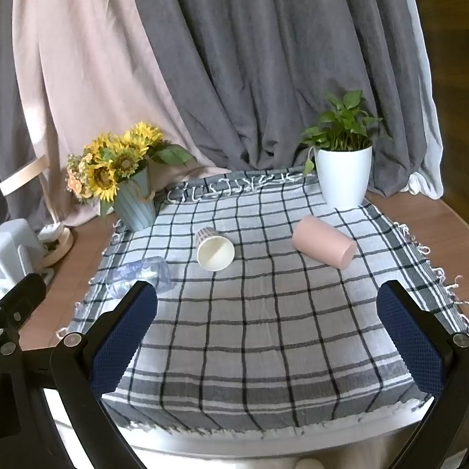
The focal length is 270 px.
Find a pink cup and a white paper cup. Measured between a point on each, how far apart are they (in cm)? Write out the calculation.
Pink cup: at (314, 237), depth ≈ 47.2 cm
White paper cup: at (215, 249), depth ≈ 50.2 cm
Gap across the image ≈ 18.5 cm
Depth gap = 50.2 - 47.2 = 3.0 cm
Distance = √(gap across the image² + depth gap²) = √(18.5² + 3.0²) = 18.7 cm
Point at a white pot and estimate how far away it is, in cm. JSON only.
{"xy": [343, 172], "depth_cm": 57.3}
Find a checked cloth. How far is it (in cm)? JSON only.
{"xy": [278, 340], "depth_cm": 36.0}
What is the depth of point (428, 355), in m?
0.06
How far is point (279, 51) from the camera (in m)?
0.56
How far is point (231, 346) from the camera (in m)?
0.36
